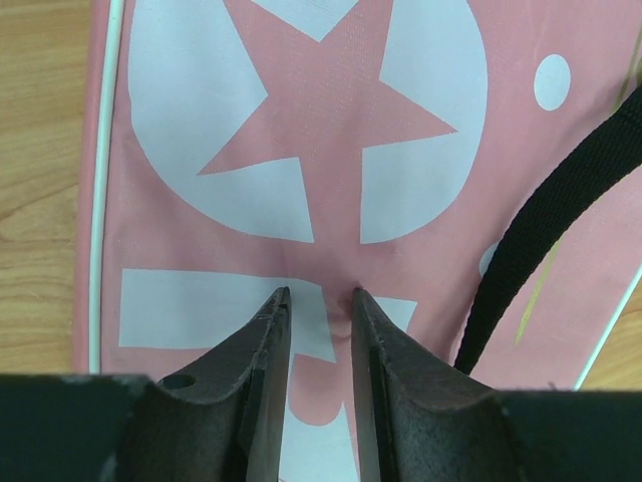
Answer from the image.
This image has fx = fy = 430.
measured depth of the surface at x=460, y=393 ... 6.7 cm
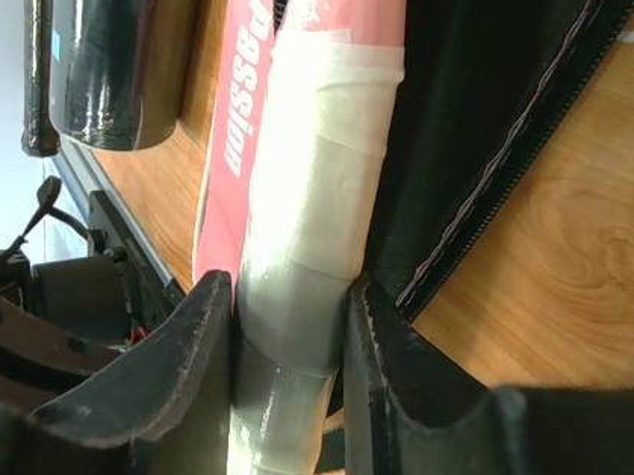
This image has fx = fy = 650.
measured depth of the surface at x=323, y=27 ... 10.8 cm
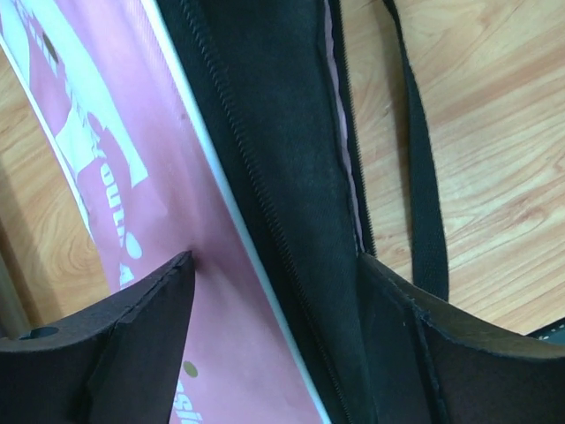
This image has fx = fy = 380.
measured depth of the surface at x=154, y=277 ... 11.1 cm
